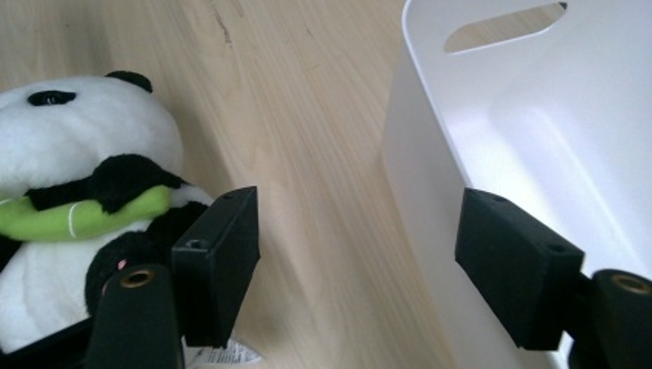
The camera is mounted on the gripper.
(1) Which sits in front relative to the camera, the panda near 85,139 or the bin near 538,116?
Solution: The panda.
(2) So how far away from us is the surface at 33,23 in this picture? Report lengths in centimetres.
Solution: 36.3 centimetres.
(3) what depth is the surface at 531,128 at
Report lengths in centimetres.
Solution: 29.7 centimetres.
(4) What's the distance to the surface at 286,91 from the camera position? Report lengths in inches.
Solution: 12.7 inches.
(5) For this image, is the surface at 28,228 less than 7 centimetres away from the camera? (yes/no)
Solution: No.
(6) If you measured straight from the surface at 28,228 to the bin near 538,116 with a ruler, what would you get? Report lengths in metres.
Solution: 0.375 metres.
